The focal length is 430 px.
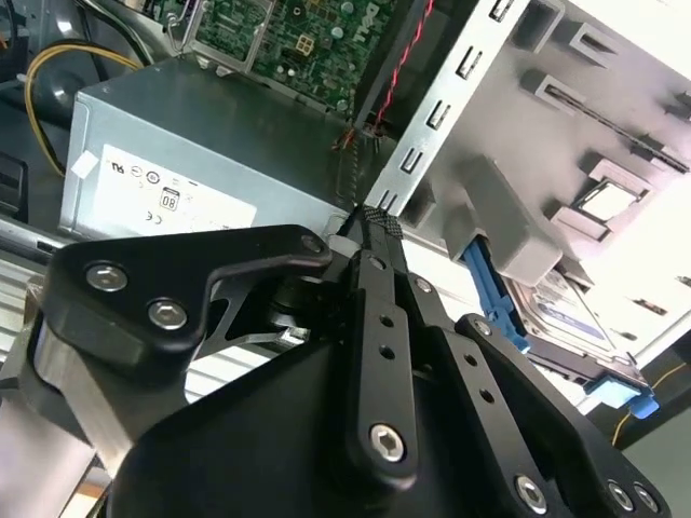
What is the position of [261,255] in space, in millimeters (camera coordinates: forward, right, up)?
(99, -19, 0)

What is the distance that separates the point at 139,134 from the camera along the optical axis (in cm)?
19.9

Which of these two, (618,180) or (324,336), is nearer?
(324,336)

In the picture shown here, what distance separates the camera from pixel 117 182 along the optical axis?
21.3 centimetres

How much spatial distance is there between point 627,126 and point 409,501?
1.217 feet

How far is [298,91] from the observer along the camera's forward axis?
0.319m

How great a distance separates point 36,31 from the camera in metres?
0.309

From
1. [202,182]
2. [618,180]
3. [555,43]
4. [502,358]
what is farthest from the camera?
[618,180]

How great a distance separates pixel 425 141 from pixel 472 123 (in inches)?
7.18

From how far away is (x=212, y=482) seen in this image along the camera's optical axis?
5.4 cm

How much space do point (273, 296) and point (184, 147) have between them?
0.419 feet

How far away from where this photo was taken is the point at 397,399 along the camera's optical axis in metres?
0.072

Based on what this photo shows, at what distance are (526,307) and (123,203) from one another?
0.819 ft

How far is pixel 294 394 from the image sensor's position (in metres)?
0.073

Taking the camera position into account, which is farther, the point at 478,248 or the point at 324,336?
the point at 478,248

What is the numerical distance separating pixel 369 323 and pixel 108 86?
0.193 meters

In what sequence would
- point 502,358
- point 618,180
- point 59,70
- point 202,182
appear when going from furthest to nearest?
1. point 618,180
2. point 59,70
3. point 202,182
4. point 502,358

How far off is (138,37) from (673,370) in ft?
6.498

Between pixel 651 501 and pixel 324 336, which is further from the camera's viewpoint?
pixel 324 336

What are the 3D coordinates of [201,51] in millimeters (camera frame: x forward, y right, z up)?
(287, -96, 139)

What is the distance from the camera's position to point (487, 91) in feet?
1.069

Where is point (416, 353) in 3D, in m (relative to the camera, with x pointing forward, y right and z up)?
(0.106, 0.018, -0.024)

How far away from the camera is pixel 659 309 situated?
1.442 feet
